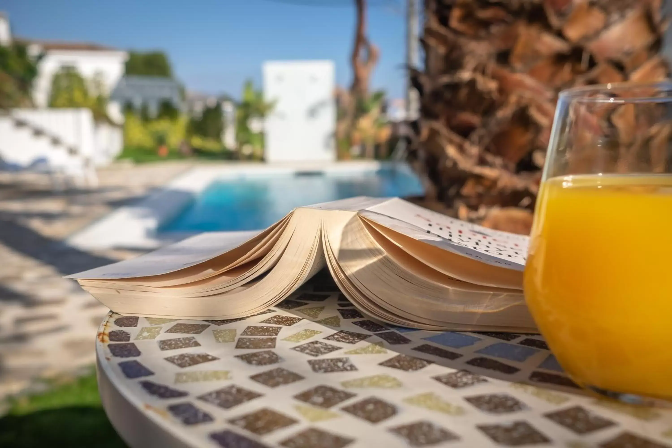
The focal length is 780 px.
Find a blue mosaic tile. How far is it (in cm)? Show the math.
Location: (509, 351)
Endpoints: (476, 351), (538, 350)
Apparent size = √((538 − 476)² + (351 − 350)²) = 62 px
Physical size ≈ 2.7 cm
Depth = focal length × physical size / apparent size = 780 × 2.7 / 62 = 34.0 cm
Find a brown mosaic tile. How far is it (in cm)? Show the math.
Location: (579, 420)
Endpoints: (543, 414), (613, 425)
Apparent size = √((613 − 543)² + (425 − 414)²) = 71 px
Physical size ≈ 2.5 cm
Depth = focal length × physical size / apparent size = 780 × 2.5 / 71 = 27.5 cm
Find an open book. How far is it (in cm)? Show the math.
Location: (356, 257)
Endpoints: (70, 277), (524, 264)
Apparent size = √((524 − 70)² + (277 − 264)²) = 454 px
Physical size ≈ 21.3 cm
Depth = focal length × physical size / apparent size = 780 × 21.3 / 454 = 36.6 cm
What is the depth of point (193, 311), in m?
0.378
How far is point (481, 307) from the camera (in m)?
0.357
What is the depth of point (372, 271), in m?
0.360
